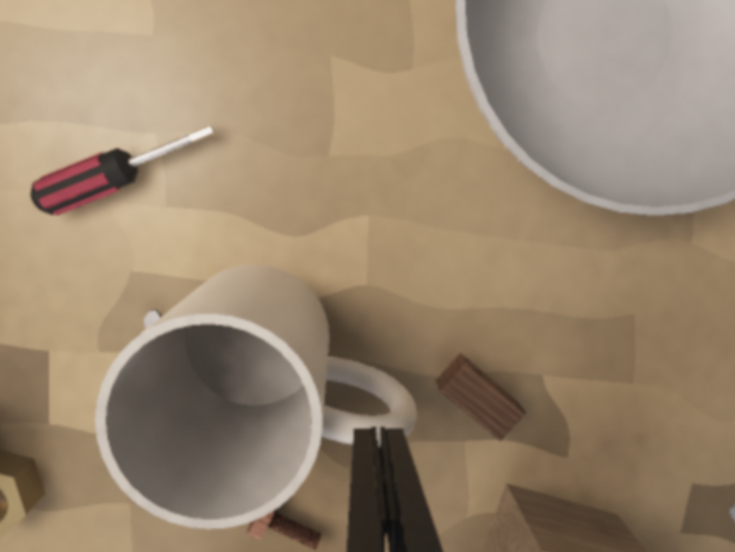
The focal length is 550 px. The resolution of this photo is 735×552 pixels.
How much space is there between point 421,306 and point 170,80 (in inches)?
6.11

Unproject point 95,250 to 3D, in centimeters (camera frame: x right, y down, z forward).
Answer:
(-12.6, -1.2, 25.2)

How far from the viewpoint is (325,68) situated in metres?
0.240

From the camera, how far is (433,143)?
0.249m

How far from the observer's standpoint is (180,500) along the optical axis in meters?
0.187

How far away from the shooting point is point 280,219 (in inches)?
9.94

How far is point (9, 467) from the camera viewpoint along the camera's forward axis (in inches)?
10.15

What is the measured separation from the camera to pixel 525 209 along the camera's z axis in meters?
0.257

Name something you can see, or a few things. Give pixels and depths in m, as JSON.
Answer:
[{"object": "block", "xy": [479, 396], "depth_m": 0.257}, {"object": "screwdriver", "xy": [97, 175], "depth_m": 0.228}, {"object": "bowl", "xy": [666, 5], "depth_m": 0.238}, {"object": "mug", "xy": [231, 401], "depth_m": 0.264}, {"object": "bolt", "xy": [286, 527], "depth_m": 0.269}]

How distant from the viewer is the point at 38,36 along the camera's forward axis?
0.762 ft

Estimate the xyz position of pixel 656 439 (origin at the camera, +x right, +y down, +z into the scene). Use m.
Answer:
(0.143, 0.080, 0.282)

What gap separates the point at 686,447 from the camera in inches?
11.16
